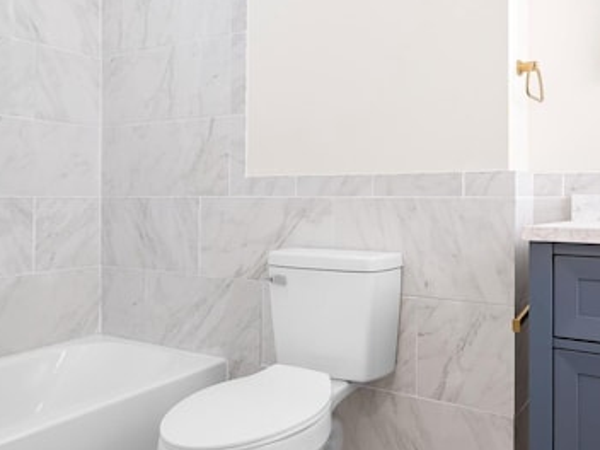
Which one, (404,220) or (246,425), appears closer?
(246,425)

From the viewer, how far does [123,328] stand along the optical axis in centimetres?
261

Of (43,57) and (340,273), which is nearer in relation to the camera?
(340,273)

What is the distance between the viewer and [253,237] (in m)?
2.14

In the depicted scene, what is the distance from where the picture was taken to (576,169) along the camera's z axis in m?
1.68

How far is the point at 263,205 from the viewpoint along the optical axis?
212 centimetres

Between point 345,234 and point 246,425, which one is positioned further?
point 345,234

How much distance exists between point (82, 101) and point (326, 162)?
1.23 meters

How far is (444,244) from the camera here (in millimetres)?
1686

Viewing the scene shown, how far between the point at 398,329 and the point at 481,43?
3.00 feet

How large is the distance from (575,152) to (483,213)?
1.29ft

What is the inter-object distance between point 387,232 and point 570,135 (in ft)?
2.15

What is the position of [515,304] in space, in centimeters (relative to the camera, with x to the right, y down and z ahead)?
(61, 22, 158)

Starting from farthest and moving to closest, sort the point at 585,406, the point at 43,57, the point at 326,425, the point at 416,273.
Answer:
the point at 43,57 > the point at 416,273 > the point at 326,425 > the point at 585,406

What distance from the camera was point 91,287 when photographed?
265 centimetres

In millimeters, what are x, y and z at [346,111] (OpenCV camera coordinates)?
(161, -383, 1885)

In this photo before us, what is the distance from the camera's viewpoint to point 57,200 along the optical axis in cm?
251

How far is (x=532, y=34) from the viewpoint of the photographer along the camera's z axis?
5.70 ft

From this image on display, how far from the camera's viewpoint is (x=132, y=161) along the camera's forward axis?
2525 mm

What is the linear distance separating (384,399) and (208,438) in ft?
2.31

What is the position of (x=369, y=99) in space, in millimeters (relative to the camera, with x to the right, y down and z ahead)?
(229, -413, 1830)

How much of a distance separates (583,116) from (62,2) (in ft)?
6.92

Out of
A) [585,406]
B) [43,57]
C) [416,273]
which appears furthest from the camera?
[43,57]
